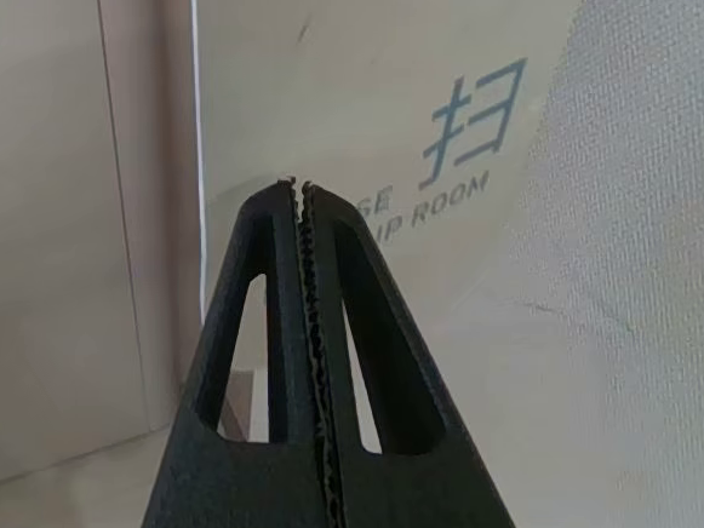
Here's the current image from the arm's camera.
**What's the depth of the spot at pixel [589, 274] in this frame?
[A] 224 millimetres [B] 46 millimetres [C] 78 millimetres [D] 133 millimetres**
[A] 224 millimetres

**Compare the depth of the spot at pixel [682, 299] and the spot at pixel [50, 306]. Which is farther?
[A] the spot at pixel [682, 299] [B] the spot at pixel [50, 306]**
[B] the spot at pixel [50, 306]

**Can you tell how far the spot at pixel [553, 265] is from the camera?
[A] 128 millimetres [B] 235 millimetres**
[B] 235 millimetres

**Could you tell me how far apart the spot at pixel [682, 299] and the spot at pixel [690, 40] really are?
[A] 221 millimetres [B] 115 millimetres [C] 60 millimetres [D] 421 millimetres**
[C] 60 millimetres

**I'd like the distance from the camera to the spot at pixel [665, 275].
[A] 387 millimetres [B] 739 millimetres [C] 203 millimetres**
[C] 203 millimetres

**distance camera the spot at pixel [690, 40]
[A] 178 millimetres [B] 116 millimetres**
[A] 178 millimetres

